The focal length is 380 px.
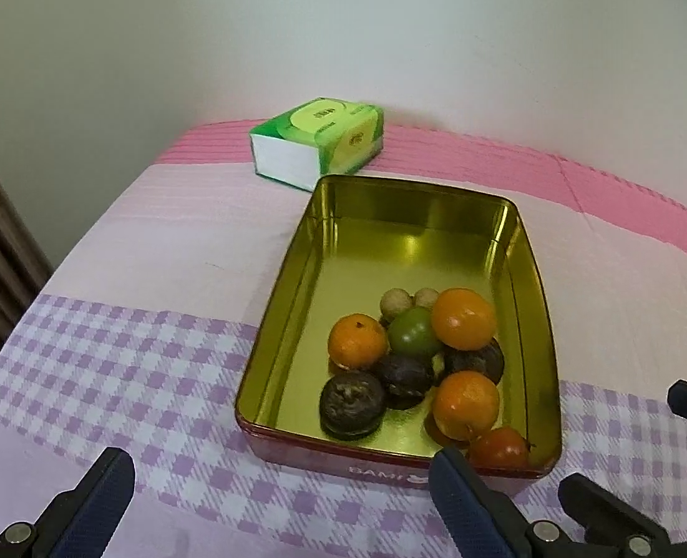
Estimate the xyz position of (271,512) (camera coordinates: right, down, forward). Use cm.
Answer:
(-3.7, 12.9, 18.2)

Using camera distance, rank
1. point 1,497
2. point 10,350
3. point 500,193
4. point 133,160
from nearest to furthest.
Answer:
1. point 1,497
2. point 10,350
3. point 500,193
4. point 133,160

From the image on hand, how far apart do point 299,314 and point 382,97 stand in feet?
1.275

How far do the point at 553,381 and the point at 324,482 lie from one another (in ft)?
0.479

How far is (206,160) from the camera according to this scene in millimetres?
478

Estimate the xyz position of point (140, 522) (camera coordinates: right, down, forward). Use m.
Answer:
(-0.117, 0.141, 0.169)

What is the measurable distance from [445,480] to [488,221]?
0.281 metres

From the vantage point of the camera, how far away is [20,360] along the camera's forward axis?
25.0cm

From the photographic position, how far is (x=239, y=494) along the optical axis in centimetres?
18.9

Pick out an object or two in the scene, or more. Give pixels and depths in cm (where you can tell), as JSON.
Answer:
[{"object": "red fruit", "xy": [501, 447], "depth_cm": 18.4}, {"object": "green fruit", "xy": [414, 331], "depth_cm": 23.8}, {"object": "pink mat", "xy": [659, 213]}, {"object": "tin", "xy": [409, 244], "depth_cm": 34.1}, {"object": "green tissue pack", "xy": [322, 138], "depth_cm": 36.7}]

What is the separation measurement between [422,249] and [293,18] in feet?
1.252

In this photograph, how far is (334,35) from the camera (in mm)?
462

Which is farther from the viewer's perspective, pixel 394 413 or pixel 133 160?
pixel 133 160

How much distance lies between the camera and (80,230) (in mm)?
823

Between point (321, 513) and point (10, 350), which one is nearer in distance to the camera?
point (321, 513)

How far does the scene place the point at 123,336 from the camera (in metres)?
0.269

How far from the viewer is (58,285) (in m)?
0.315

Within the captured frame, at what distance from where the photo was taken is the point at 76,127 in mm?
600
